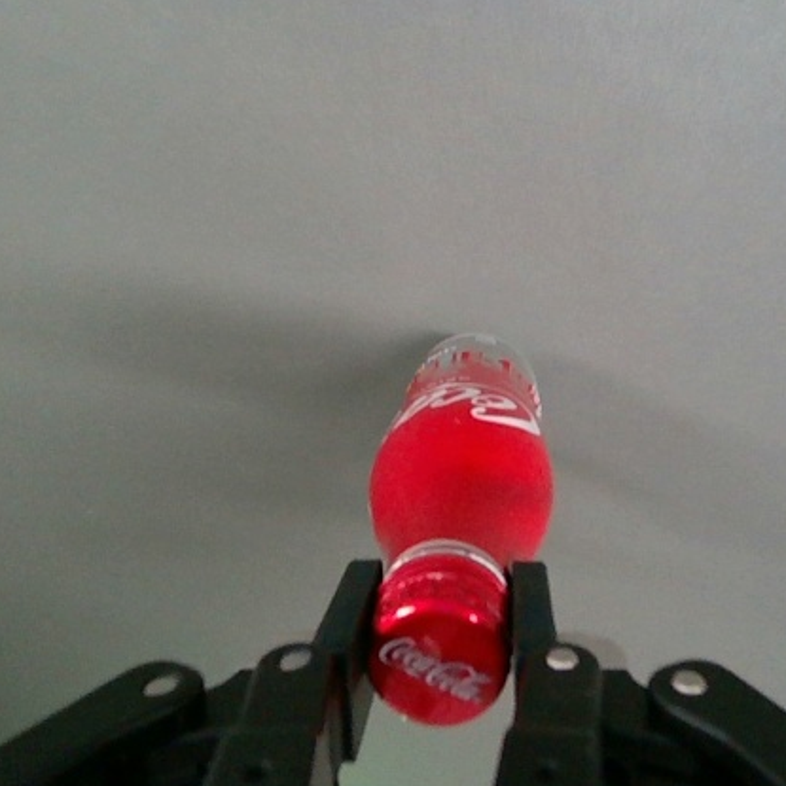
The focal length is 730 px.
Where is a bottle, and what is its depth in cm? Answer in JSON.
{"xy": [463, 476], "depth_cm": 16.7}
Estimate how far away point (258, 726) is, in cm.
9.4
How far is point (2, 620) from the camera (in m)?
0.401
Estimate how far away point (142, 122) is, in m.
0.326
